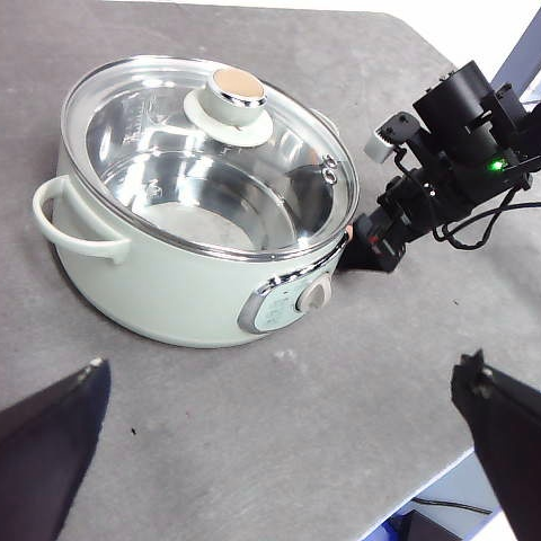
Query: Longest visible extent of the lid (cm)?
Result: 23.7
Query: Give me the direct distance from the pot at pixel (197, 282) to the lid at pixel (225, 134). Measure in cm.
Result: 11.0
